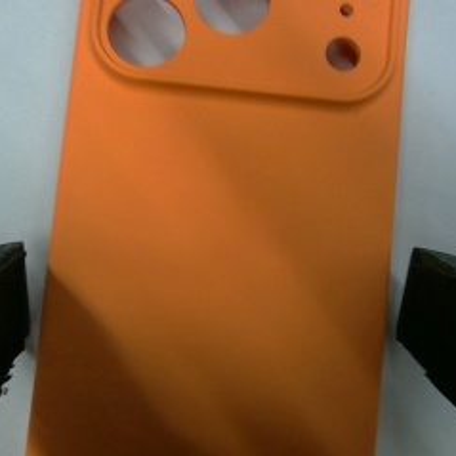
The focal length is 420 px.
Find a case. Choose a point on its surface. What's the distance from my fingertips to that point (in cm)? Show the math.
Where the fingertips would meet: at (204, 253), depth ~ 11.2 cm
Case: at (226, 237), depth ~ 9.5 cm
Forward = object depth - fingertip depth = 9.5 - 11.2 = -1.7 cm
Right of the fingertips ~ 0.4 cm
Down from the fingertips ~ -0.5 cm
Total distance = sqrt(forward**2 + right**2 + down**2) = sqrt((-1.7)**2 + 0.4**2 + (-0.5)**2) = 1.8 cm
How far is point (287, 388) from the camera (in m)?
0.09
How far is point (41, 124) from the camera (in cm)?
10.2
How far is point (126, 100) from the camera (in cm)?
9.6
